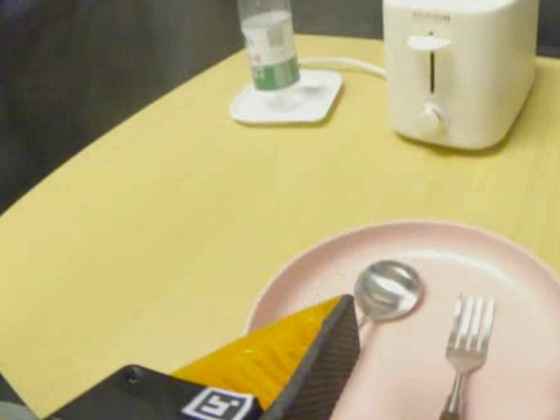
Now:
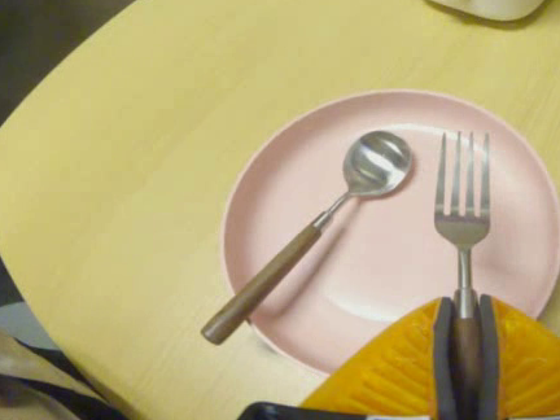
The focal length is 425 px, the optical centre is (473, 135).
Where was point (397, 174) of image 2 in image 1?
[410, 297]
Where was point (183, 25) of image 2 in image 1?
[164, 160]
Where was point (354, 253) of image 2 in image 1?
[377, 370]
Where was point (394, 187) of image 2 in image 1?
[409, 309]
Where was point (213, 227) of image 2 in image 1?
hidden
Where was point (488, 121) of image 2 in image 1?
[486, 238]
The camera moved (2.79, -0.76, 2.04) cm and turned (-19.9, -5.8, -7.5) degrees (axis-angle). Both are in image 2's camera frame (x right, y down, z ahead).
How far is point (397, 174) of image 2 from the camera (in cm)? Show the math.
In image 1: (410, 297)
Lens distortion: too large to triangulate
Depth by eye ~ 29.0 cm
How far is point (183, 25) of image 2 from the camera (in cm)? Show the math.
In image 1: (164, 160)
Lens distortion: too large to triangulate
Depth by eye ~ 42.5 cm
